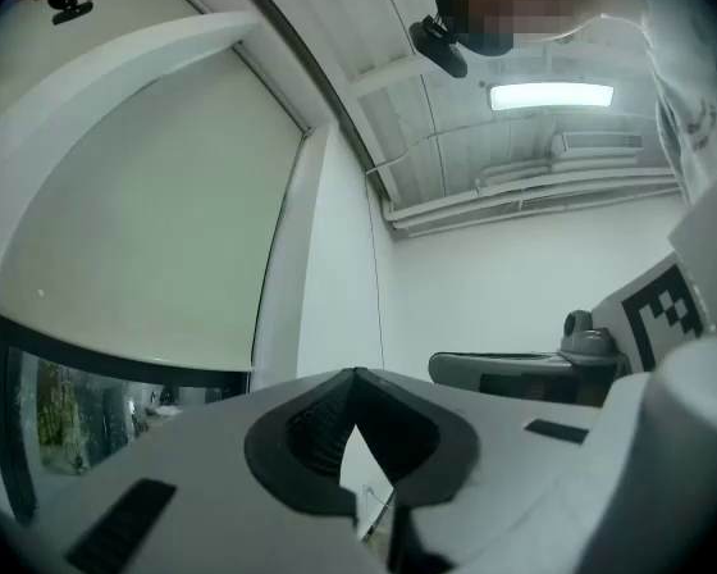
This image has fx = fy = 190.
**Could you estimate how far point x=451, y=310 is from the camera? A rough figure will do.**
1.8 m

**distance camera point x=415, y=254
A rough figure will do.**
2.1 m

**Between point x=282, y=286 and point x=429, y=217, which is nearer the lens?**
Point x=282, y=286

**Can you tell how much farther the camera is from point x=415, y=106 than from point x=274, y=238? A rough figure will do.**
0.3 m

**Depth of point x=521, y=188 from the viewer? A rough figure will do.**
1.4 m

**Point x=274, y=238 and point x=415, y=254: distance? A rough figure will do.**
1.7 m

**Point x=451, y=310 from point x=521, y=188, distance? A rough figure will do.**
1.4 m

